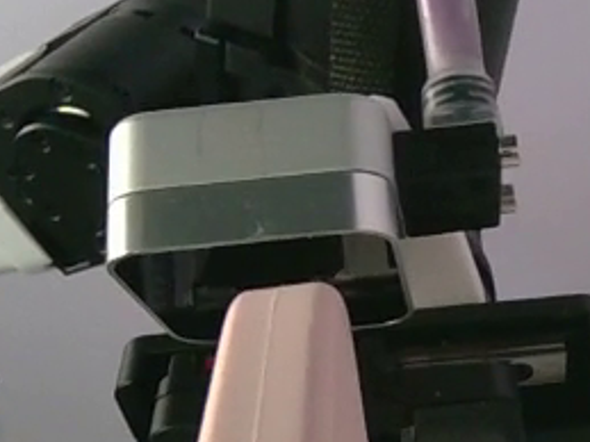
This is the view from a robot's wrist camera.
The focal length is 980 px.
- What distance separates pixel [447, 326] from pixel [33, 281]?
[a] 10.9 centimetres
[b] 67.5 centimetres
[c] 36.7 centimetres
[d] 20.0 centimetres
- [b]
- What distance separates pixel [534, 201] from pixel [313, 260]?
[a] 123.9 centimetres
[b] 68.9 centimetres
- [b]
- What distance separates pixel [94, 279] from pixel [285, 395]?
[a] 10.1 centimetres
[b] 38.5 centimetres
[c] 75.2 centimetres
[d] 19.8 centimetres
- [c]
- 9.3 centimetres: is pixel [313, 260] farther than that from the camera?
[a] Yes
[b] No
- [a]
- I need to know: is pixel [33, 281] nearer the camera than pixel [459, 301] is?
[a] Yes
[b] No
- [b]
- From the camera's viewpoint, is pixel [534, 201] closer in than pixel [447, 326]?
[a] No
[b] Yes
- [a]
